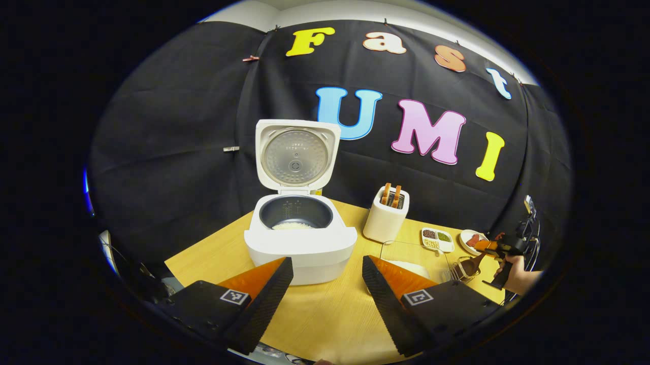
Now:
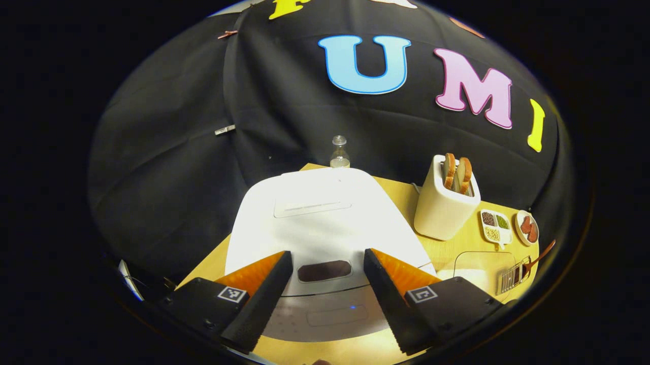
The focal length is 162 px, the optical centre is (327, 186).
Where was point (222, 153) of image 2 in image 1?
[224, 166]
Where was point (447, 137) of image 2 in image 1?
[398, 174]
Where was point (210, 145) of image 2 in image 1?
[218, 158]
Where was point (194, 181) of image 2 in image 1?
[196, 183]
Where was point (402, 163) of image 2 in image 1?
[361, 192]
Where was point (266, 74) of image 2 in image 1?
[273, 111]
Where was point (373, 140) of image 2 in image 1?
[341, 173]
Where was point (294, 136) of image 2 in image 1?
hidden
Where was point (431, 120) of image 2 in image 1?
[386, 161]
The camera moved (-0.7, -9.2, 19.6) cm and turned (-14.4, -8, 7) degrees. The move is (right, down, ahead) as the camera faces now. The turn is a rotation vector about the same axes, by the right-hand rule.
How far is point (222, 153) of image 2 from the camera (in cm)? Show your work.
Match in image 1: (224, 166)
Lens distortion: too large to triangulate
Depth ≈ 65.8 cm
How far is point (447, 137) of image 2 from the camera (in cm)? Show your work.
Match in image 1: (398, 174)
Lens distortion: too large to triangulate
Depth ≈ 41.0 cm
